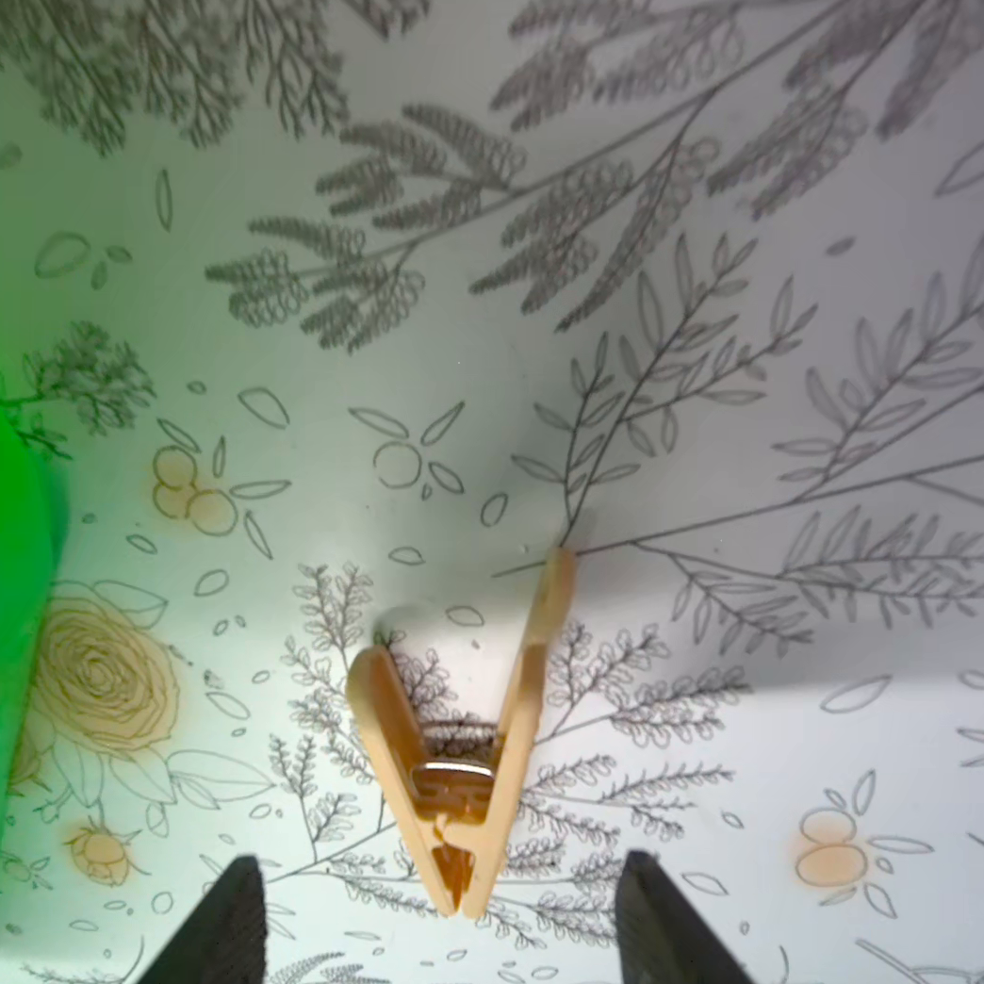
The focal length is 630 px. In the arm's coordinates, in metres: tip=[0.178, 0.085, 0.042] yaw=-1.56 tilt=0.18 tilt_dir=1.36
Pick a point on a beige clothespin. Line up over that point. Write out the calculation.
Beige clothespin: at (454, 800)
Going straight down, the gripper lands at: (469, 727)
Offset right in the image ≈ -0.001 m
Offset up in the image ≈ -0.009 m
Image right, in the arm's axes = (cos(yaw), sin(yaw)) = (cos(-1.56), sin(-1.56)) = (0.011, -1.000)
Image up, in the arm's axes = (-sin(yaw), cos(yaw)) = (1.000, 0.011)
Move = offset right × image right + offset up × image up = -0.001 × (0.011, -1.000) + (-0.009) × (1.000, 0.011) = (-0.009, 0.001) m
New position = tip + move = (0.178, 0.085) + (-0.009, 0.001) = (0.169, 0.086) m
Length of the move = √((-0.009)² + 0.001²) = 0.009 m
Already lined up (within 0.02 m)? 0.009 < 0.02, so yes
